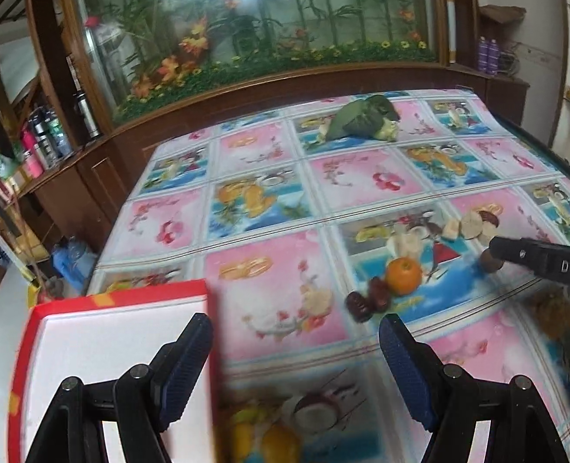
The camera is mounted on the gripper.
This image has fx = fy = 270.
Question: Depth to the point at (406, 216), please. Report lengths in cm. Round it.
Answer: Its depth is about 27 centimeters.

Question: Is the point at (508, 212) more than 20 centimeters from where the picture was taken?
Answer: Yes.

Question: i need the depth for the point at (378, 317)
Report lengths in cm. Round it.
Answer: About 20 centimeters.

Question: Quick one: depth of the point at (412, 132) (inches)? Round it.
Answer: It's 17 inches away.

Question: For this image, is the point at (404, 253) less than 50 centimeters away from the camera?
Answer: Yes.

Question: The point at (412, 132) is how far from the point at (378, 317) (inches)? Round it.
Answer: About 15 inches, straight-line.

